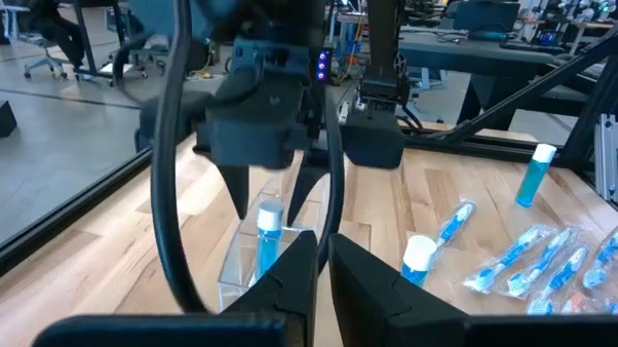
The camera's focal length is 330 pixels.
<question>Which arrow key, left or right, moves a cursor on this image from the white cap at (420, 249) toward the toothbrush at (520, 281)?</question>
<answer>right</answer>
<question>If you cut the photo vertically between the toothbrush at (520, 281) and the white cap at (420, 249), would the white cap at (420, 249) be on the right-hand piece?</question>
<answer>no</answer>
